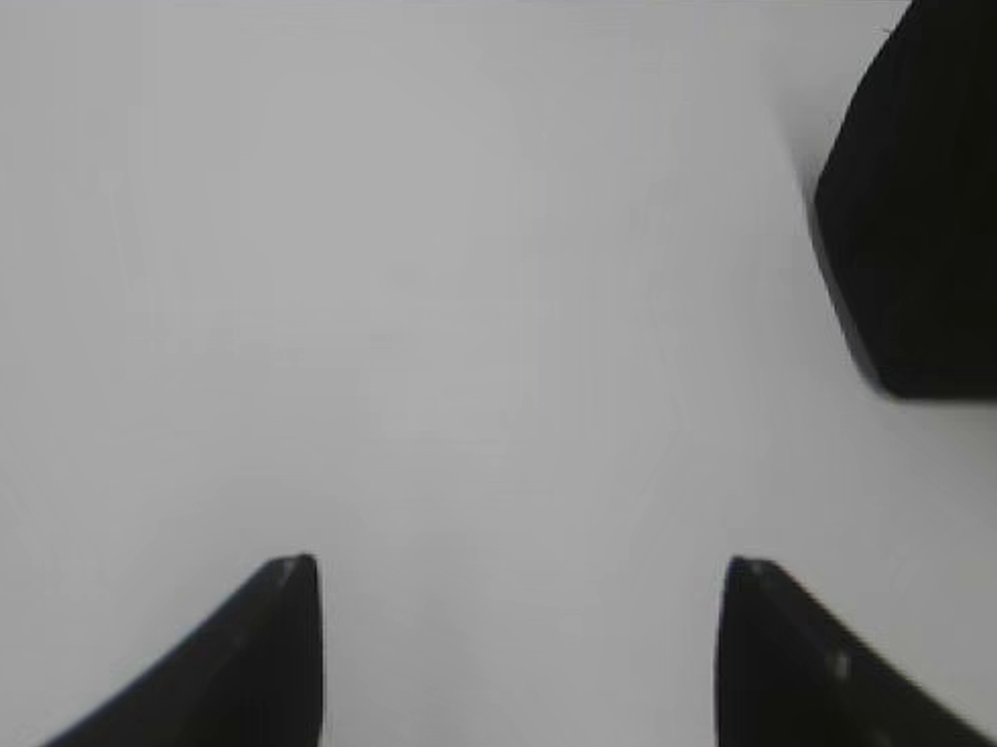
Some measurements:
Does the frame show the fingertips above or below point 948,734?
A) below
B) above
B) above
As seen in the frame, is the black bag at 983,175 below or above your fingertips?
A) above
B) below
A) above
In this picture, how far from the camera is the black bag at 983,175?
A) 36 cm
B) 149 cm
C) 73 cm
A) 36 cm
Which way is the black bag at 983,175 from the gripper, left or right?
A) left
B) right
B) right
